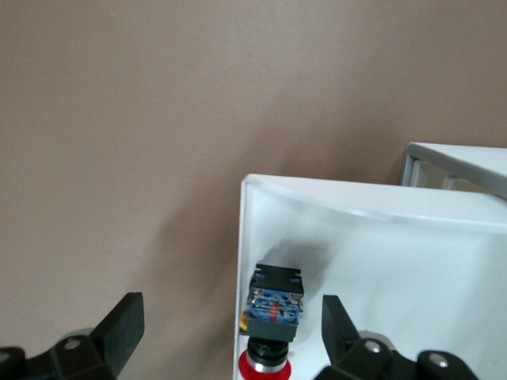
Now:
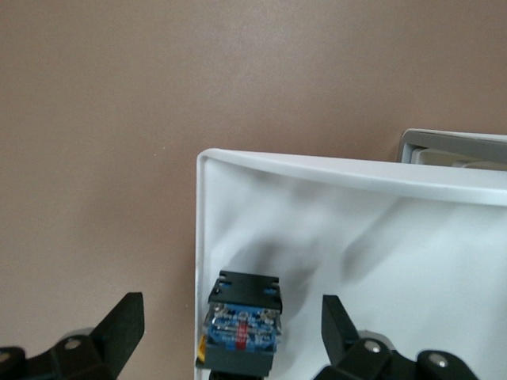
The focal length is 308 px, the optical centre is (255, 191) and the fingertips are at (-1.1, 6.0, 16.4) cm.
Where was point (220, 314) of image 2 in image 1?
[259, 296]
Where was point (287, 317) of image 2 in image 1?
[307, 299]
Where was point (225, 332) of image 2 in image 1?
[262, 309]
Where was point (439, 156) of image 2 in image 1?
[434, 170]
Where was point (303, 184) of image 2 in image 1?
[321, 207]
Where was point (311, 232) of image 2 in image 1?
[326, 237]
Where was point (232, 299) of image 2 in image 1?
[266, 285]
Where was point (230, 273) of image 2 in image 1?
[264, 266]
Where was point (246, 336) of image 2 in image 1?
[277, 312]
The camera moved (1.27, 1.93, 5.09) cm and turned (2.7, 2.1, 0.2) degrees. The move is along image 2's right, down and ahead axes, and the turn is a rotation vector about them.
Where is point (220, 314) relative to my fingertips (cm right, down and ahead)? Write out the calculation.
Match in image 1: (259, 296)
Lens distortion: small
Without the rotation = (259, 296) rotated by (-2.7, -2.1, -0.2) degrees = (248, 313)
Shift in x = 248 - 220 = 28 px
Pixels from centre = 248 - 255 = -7 px
Depth = (focal length × move right - pixels from centre × move ahead) / shift = (308 × 1.27 - (-7) × 5.09) / 28 = (391.16 - (-35.63)) / 28 = 426.79 / 28 = 15.2 cm
Right of the camera = (x - centre x) × depth / focal length = (220 - 255) × 15.2 / 308 = -1.7 cm
Down from the camera = (y - centre y) × depth / focal length = (314 - 191) × 15.2 / 308 = 6.1 cm
Offset = (right, down, depth) - fingertips = (-1.7, 6.1, 15.2) - (-1.1, 6.0, 16.4) = (-0.6, 0.1, -1.2) cm
Would closing now pinch that exact spot? yes
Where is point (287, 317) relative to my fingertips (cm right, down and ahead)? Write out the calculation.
Match in image 1: (307, 299)
Lens distortion: small, but the shift is too small to rely on once the turn is undone
Depth by eye ≈ 19.9 cm
Right of the camera ≈ 2.1 cm
Down from the camera ≈ 8.3 cm
Offset = (right, down, depth) - fingertips = (2.1, 8.3, 19.9) - (-1.1, 6.0, 16.4) = (3.2, 2.3, 3.5) cm
Would closing now pinch that exact spot? no
